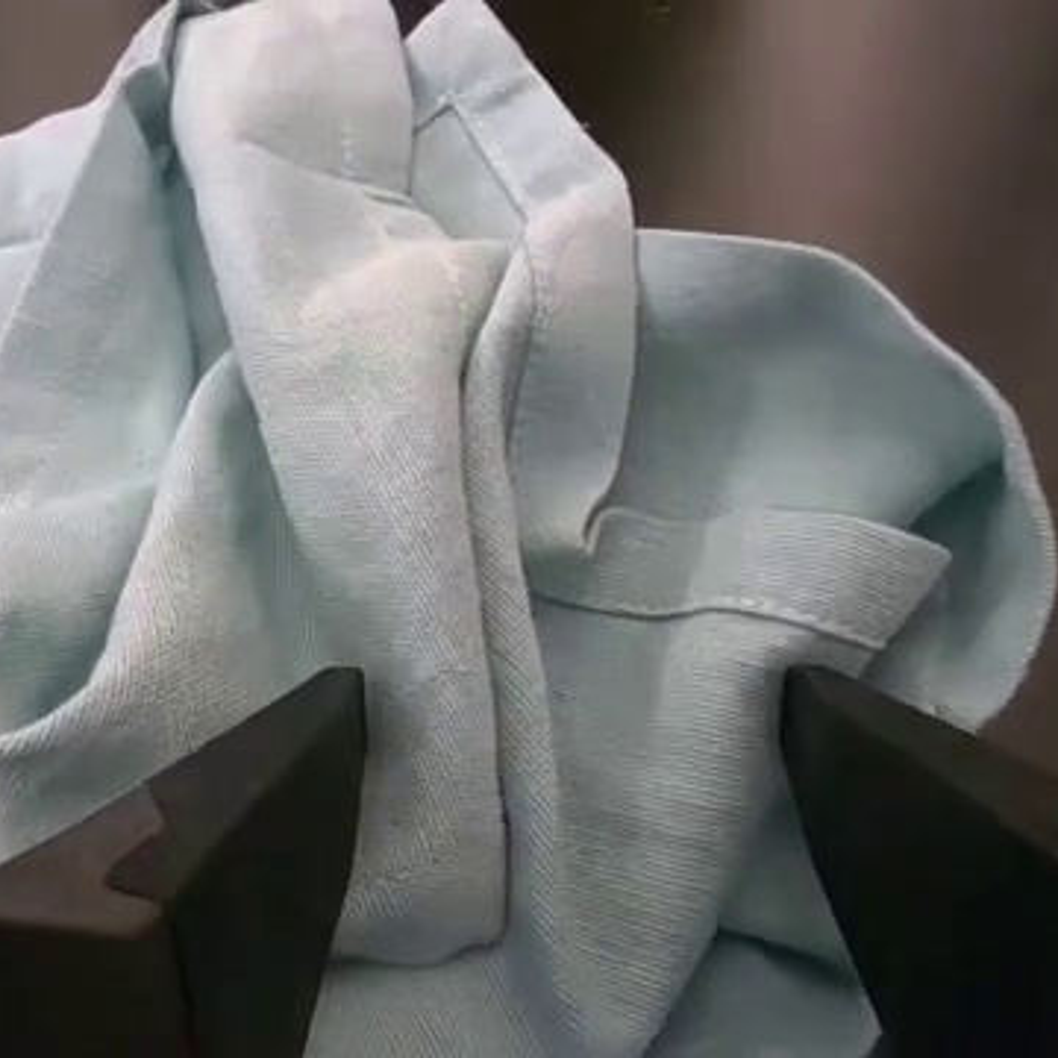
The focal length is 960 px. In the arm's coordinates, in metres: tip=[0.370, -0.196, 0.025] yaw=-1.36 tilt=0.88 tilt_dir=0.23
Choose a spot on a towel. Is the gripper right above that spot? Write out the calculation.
Towel: at (424, 501)
Where the gripper would land: (573, 746)
Offset right in the image ≈ -0.017 m
Offset up in the image ≈ 0.022 m
Image right, in the arm's axes = (cos(yaw), sin(yaw)) = (cos(-1.36), sin(-1.36)) = (0.209, -0.978)
Image up, in the arm's axes = (-sin(yaw), cos(yaw)) = (0.978, 0.209)
Move = offset right × image right + offset up × image up = -0.017 × (0.209, -0.978) + 0.022 × (0.978, 0.209) = (0.018, 0.021) m
Target = tip + move = (0.370, -0.196) + (0.018, 0.021) = (0.388, -0.175) m
Length of the move = √(0.018² + 0.021²) = 0.028 m
Lined up (within 0.02 m)? 0.028 ≥ 0.02, so no
